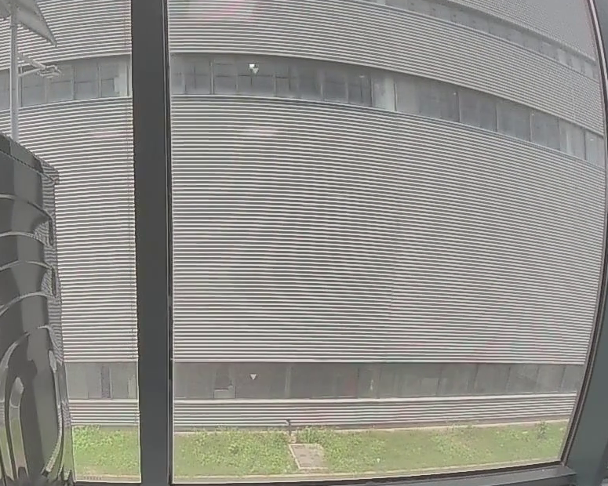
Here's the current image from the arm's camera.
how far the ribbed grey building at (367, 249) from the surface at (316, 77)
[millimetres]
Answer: 434 millimeters
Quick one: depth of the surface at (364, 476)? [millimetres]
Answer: 1096 millimeters
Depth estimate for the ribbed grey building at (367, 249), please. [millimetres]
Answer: 1085 millimeters
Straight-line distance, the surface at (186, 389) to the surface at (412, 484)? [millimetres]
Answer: 745 millimeters
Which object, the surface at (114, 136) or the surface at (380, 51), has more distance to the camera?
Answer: the surface at (380, 51)
